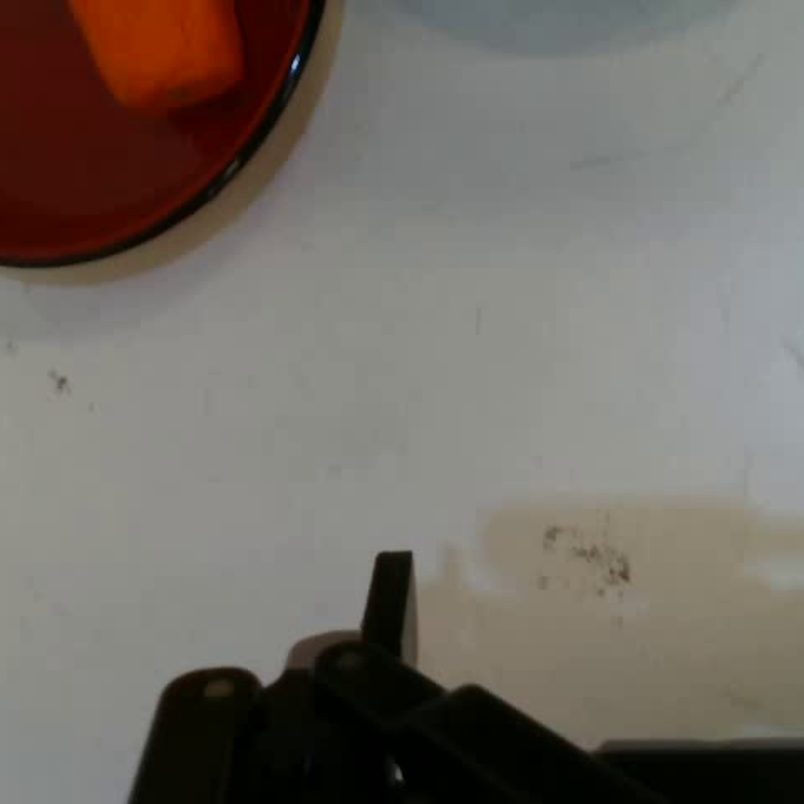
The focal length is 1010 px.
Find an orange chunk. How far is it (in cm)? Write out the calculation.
Pixel: (156, 41)
Edges: (92, 57), (243, 57)
Size in pixels = 243 − 92 = 151 px
True size ≈ 5.5 cm
Depth = focal length × true size ÷ size in pixels = 1010 × 5.5 ÷ 151 = 36.8 cm
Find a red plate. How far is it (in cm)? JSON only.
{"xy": [14, 186], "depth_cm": 43.6}
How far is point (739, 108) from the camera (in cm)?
37.0
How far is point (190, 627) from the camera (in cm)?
42.4
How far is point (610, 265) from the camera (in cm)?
38.1
